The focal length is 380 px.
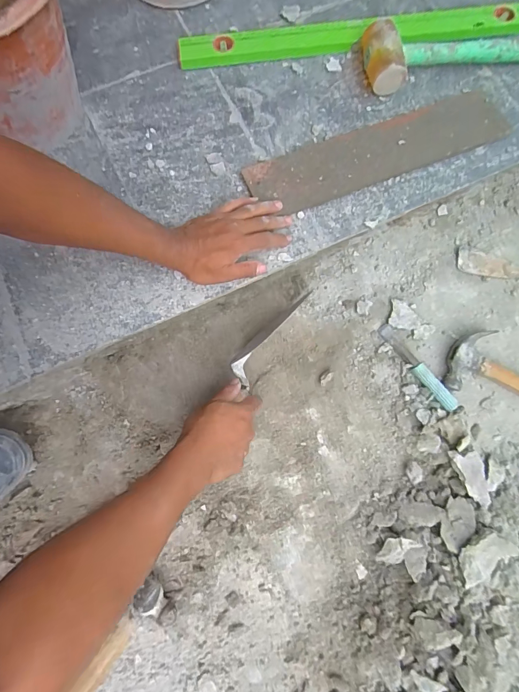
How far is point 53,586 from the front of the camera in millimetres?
264

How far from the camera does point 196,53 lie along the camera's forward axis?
556mm

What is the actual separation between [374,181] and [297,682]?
2.177ft

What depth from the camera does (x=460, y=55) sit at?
561 millimetres

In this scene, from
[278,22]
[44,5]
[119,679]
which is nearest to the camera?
[44,5]

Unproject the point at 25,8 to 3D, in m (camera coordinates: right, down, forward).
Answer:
(-0.237, -0.342, 0.351)

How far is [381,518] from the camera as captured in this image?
0.521 metres

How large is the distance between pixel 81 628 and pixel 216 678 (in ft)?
1.024

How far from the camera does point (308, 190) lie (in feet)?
1.690

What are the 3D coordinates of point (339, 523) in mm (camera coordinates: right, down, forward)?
(107, 238, 529)

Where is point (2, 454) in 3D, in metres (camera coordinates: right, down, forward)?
(-0.320, 0.133, 0.461)

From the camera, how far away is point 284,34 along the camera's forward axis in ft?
1.862

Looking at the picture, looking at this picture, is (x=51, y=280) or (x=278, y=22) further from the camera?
(x=278, y=22)

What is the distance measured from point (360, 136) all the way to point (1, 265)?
537 mm

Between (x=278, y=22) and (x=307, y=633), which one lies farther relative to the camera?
(x=278, y=22)

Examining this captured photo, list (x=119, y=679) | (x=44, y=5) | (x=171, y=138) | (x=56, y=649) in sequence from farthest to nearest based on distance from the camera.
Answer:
(x=171, y=138) > (x=119, y=679) > (x=44, y=5) > (x=56, y=649)

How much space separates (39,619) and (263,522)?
309 millimetres

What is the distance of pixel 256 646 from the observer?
19.36 inches

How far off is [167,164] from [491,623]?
0.741 m

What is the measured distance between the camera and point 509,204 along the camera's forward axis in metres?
0.654

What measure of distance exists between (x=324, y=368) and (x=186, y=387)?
0.208 m

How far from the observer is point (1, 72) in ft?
1.276

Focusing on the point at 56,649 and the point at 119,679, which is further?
the point at 119,679
